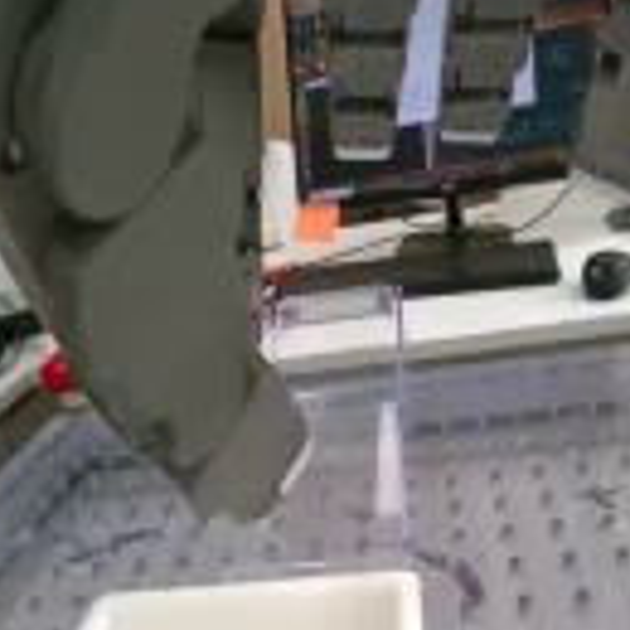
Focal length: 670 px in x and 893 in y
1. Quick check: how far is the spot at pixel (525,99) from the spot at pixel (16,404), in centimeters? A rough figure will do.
approximately 85 centimeters
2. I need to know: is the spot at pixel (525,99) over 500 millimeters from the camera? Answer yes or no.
yes
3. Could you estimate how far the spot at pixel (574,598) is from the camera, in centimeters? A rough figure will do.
approximately 27 centimeters
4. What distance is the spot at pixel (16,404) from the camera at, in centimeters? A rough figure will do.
approximately 94 centimeters
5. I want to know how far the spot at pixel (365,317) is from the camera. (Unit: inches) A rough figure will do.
approximately 20 inches
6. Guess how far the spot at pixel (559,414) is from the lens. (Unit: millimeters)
approximately 425 millimeters
